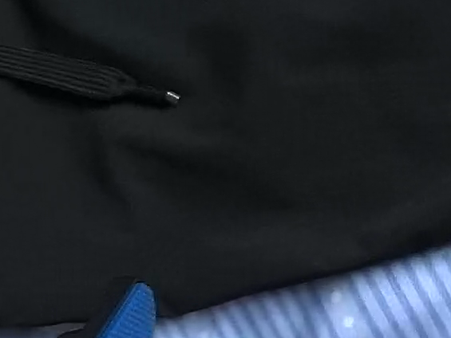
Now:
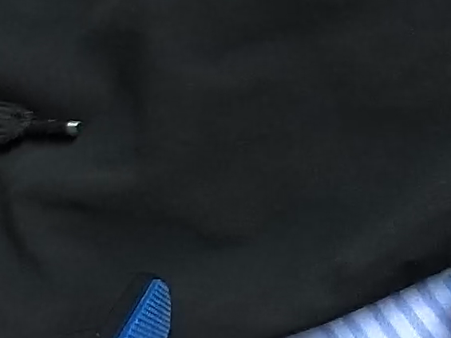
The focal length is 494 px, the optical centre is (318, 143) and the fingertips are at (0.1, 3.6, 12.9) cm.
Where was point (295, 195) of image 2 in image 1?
[339, 183]
